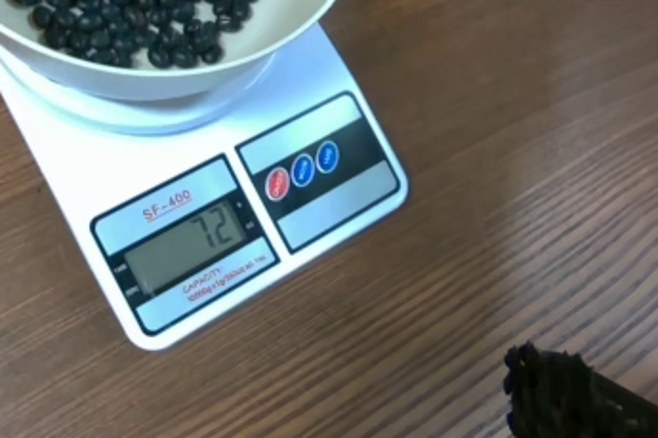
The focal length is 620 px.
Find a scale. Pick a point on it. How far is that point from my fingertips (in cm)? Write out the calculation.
Where the fingertips would meet: pixel (236, 379), depth ~ 9.5 cm
Scale: pixel (214, 185), depth ~ 27.5 cm
Ahead = object depth - fingertip depth = 27.5 - 9.5 = 18.0 cm
Right of the fingertips ~ -1.1 cm
Down from the fingertips ~ -2.2 cm
Straight-line distance = sqrt(ahead**2 + right**2 + down**2) = sqrt(18.0**2 + (-1.1)**2 + (-2.2)**2) = 18.2 cm
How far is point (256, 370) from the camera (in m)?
0.277
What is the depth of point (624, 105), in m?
0.366
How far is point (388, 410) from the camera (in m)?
0.284
